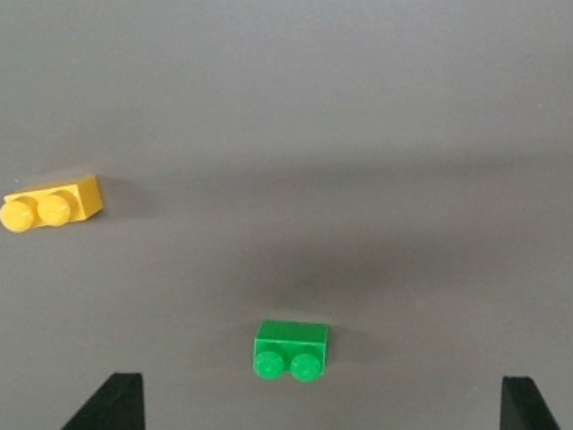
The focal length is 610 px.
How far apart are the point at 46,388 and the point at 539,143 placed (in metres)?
0.516

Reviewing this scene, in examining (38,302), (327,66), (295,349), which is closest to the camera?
(327,66)

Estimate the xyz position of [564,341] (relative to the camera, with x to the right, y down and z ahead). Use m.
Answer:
(0.265, 0.121, 0.559)

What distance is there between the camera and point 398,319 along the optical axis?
0.568 meters

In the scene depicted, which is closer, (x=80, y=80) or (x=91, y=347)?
(x=80, y=80)

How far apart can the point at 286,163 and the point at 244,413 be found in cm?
25.2

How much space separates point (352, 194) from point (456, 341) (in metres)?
0.175

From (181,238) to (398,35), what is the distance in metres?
0.264

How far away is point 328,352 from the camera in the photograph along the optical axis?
0.585 m

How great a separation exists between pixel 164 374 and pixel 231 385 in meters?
0.064

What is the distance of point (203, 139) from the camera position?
538mm

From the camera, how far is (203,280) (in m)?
0.577

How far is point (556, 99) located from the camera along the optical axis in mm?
495

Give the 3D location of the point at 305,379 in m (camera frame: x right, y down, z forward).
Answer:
(0.018, 0.140, 0.538)

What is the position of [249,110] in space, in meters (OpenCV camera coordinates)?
(-0.031, -0.091, 0.526)

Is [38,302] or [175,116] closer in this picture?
[175,116]

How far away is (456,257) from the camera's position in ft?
1.789

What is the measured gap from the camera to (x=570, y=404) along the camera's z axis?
1.896 feet

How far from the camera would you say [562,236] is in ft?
1.739

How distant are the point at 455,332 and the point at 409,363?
5.3 cm

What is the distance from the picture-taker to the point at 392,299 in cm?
56.3

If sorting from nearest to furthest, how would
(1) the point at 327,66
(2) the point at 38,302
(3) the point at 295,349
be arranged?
(1) the point at 327,66
(3) the point at 295,349
(2) the point at 38,302
